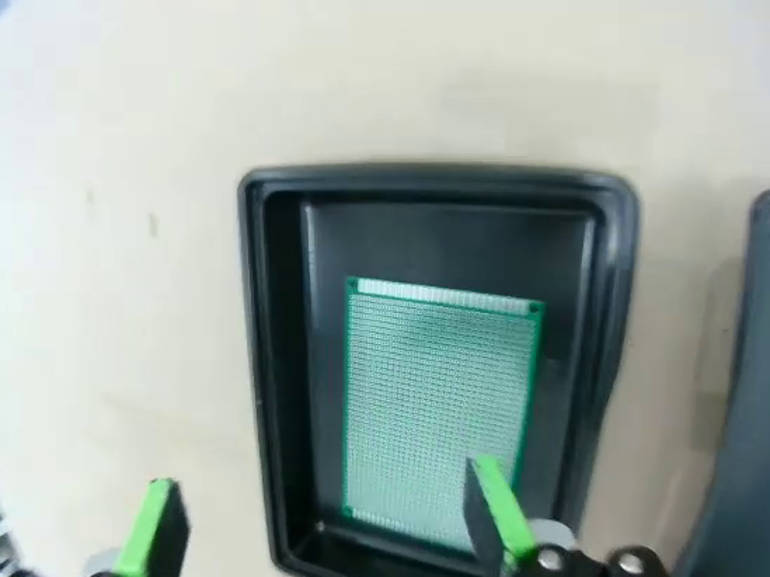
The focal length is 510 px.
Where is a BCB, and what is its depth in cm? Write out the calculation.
Pixel: (441, 402)
Edges: (344, 405), (525, 429)
Apparent size = sqrt((525 - 344)**2 + (429 - 405)**2) = 183 px
True size ~ 7.9 cm
Depth = focal length * true size / apparent size = 510 * 7.9 / 183 = 22.0 cm
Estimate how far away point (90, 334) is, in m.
0.297
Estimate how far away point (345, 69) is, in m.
0.181
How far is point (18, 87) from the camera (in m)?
0.274
